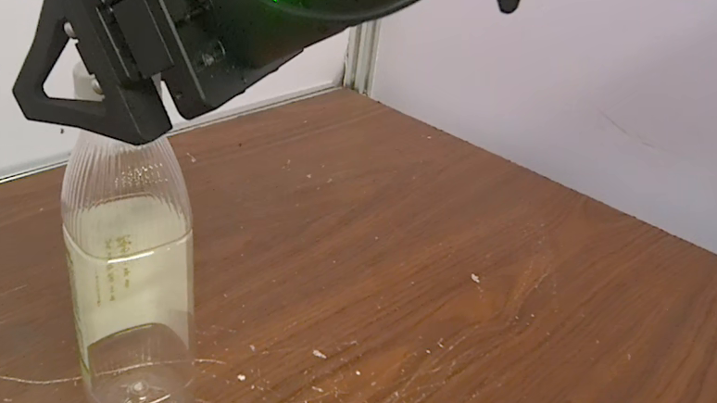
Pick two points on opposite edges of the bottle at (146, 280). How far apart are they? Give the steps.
Actual size ≈ 6.2 cm
Edges: (71, 286), (192, 278)
Apparent size = √((192 - 71)² + (286 - 278)²) = 121 px
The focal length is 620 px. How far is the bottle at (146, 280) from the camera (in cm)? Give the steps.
Depth = focal length × actual size / apparent size = 620 × 6.2 / 121 = 31.8 cm
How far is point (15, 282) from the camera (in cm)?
46.7
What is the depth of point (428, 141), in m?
0.729
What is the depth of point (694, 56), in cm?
59.6
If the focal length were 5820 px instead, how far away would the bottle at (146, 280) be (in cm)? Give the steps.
Depth = focal length × actual size / apparent size = 5820 × 6.2 / 121 = 298.2 cm
